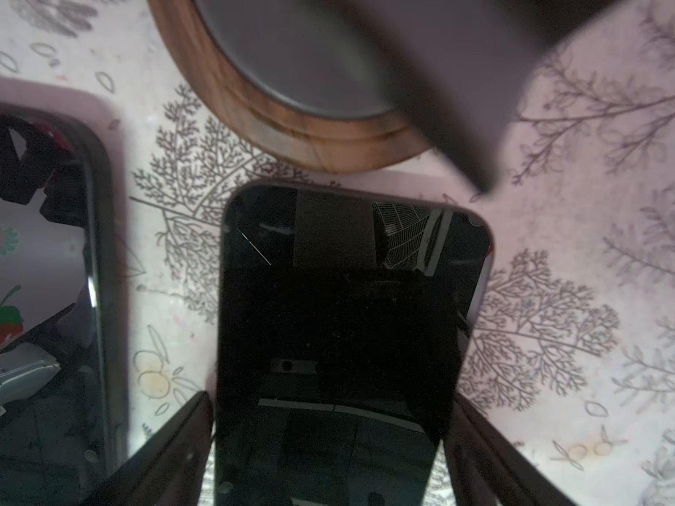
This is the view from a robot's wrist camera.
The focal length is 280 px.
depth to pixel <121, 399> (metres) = 0.091
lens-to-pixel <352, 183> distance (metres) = 0.080
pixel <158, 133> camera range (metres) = 0.074
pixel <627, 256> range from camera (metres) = 0.088
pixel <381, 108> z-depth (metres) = 0.066
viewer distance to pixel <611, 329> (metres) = 0.095
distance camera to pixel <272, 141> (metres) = 0.070
